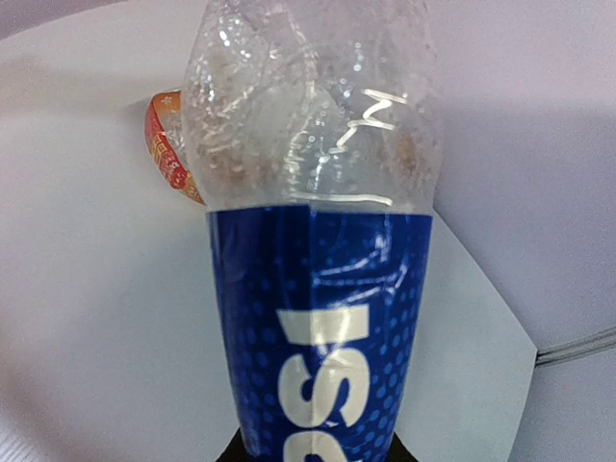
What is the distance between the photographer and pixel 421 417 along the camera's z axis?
376 millimetres

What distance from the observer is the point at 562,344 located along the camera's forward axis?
1.800ft

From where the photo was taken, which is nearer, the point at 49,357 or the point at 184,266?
the point at 49,357

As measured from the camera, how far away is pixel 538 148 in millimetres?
415

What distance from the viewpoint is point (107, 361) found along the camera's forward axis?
247mm

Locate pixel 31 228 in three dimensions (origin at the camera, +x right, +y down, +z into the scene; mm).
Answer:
(-287, -1, 254)

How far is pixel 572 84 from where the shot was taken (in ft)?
1.088

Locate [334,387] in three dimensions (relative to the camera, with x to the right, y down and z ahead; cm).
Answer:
(0.4, 2.7, 5.2)

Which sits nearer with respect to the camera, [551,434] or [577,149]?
[577,149]

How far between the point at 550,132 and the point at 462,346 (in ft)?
1.191

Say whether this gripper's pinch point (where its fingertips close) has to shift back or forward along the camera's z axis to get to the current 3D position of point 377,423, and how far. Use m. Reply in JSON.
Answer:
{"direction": "back", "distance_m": 0.037}

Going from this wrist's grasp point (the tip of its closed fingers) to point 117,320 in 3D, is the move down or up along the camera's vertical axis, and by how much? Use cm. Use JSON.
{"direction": "down", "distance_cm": 3.4}

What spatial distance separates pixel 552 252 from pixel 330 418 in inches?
24.05

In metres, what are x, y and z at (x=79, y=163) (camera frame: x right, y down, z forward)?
(-0.264, -0.077, 0.308)

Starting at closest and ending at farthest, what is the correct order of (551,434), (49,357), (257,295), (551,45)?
(257,295)
(49,357)
(551,45)
(551,434)

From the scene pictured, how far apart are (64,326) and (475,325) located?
585 millimetres

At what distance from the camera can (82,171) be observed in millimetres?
307

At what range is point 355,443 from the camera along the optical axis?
0.053 m

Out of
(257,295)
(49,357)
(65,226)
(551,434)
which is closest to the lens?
(257,295)

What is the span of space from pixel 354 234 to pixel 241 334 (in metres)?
0.027

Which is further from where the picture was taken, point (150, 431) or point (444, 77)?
point (444, 77)

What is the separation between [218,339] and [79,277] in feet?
0.508

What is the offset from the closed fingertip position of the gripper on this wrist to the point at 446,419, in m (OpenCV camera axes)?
(0.196, 0.221, 0.300)

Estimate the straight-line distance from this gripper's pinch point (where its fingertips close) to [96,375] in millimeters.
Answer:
256

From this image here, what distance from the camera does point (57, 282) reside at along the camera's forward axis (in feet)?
0.824

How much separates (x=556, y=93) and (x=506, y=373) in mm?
486

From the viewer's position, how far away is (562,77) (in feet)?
1.102
